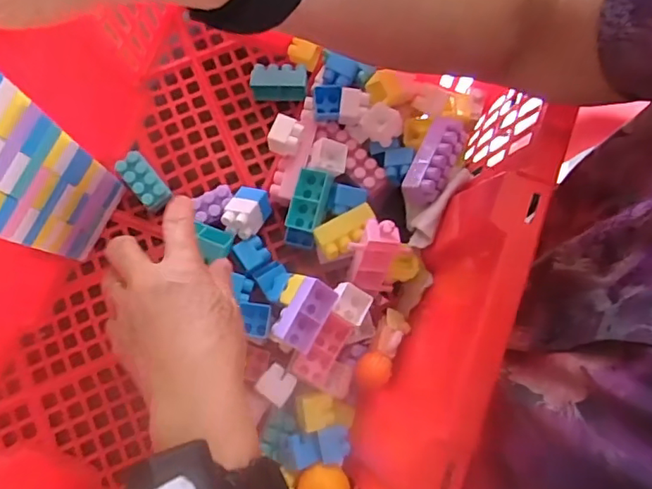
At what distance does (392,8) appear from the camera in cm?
25.1

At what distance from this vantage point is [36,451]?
0.428 metres

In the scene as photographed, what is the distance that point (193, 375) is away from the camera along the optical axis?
29.2cm

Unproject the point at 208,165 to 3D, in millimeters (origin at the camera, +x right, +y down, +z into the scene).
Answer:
(-99, -66, 470)

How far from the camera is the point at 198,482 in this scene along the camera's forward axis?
9.11 inches

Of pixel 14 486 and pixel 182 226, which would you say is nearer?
pixel 182 226

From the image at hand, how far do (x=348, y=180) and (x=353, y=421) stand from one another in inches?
7.20

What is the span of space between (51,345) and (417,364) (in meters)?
0.284

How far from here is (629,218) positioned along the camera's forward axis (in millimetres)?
280

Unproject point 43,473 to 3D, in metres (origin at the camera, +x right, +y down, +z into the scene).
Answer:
(-0.210, 0.170, 0.418)

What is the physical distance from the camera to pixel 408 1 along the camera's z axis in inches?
9.92

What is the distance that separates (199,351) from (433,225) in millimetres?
191

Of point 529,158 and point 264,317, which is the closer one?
point 529,158

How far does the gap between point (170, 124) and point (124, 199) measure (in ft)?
0.245

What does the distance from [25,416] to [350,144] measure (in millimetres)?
331

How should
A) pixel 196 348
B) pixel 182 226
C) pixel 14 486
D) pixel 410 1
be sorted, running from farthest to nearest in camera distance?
pixel 14 486 → pixel 182 226 → pixel 196 348 → pixel 410 1

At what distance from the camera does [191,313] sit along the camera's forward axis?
1.025 ft

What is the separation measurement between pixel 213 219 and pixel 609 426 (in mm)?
306

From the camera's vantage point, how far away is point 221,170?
469 mm

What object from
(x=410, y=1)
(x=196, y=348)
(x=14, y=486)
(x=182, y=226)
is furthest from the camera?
(x=14, y=486)

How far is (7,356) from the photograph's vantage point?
1.439ft

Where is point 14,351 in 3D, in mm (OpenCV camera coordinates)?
(-245, 84, 441)

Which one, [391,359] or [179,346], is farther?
[391,359]
